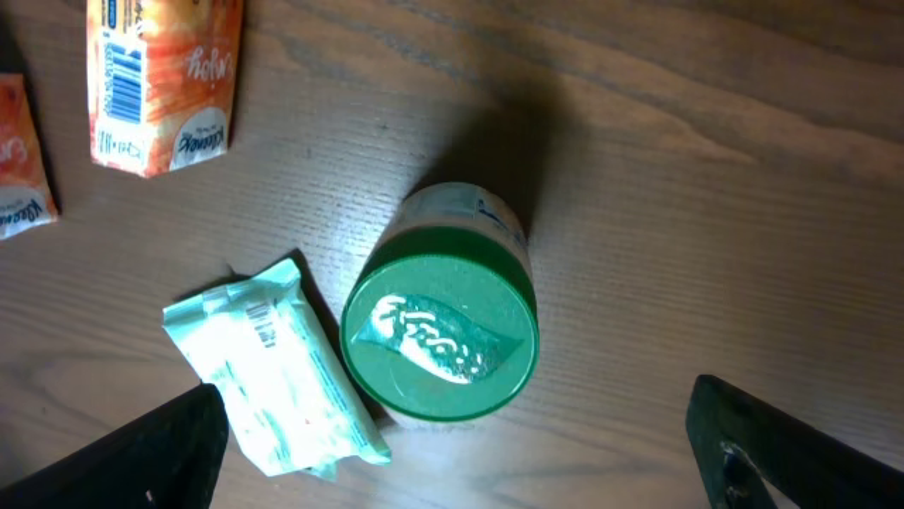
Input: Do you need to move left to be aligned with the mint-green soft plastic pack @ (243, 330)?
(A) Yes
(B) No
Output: A
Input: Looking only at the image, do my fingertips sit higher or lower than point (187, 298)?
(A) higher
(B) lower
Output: B
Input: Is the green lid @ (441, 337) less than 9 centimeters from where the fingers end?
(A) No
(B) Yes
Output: B
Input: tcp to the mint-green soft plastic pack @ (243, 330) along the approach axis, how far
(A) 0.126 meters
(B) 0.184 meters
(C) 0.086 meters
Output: A
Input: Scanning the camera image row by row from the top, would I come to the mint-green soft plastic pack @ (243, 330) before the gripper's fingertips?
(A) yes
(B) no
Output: A
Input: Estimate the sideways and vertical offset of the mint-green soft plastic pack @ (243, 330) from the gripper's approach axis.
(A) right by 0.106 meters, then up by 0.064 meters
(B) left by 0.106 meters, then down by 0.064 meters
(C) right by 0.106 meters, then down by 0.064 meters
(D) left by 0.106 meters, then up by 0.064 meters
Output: B
